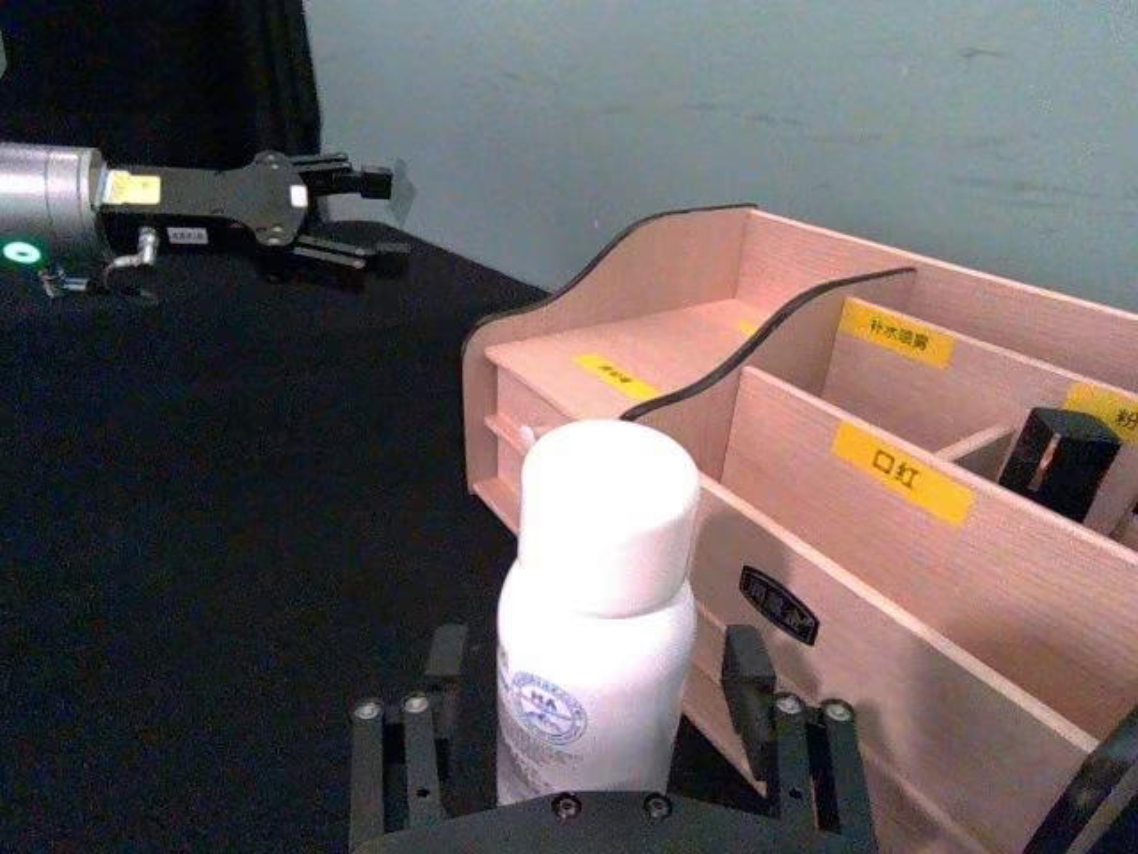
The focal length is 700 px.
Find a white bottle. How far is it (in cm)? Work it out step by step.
Position in the image: (596, 607)
Edges: (498, 616), (696, 620)
Apparent size = sqrt((696 - 498)^2 + (620 - 616)^2) = 198 px
Actual size: about 4.1 cm
Distance from the camera = focal length * actual size / apparent size = 700 * 4.1 / 198 = 14.5 cm
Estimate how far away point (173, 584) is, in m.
0.308
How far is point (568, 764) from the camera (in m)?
0.151
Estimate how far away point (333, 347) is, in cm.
54.0
